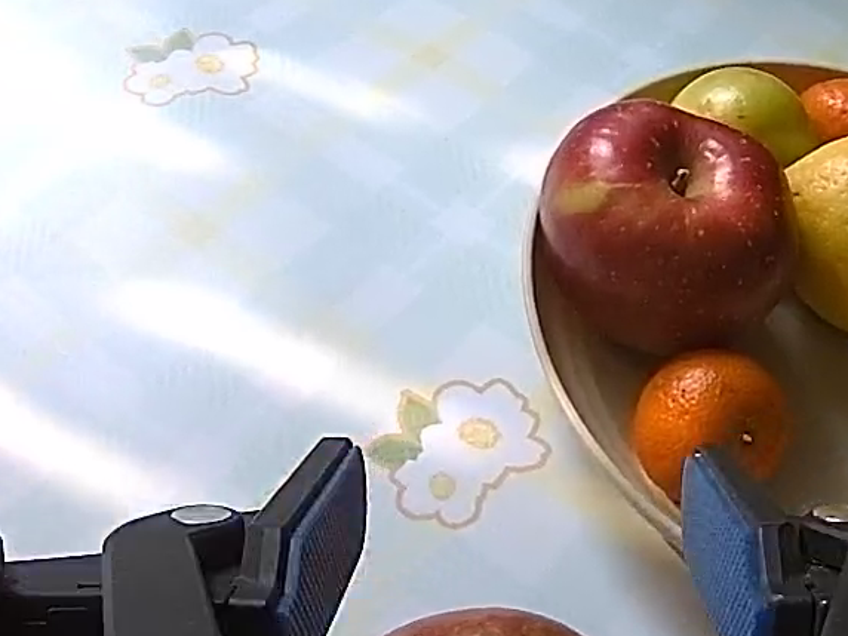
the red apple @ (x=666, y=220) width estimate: 6cm
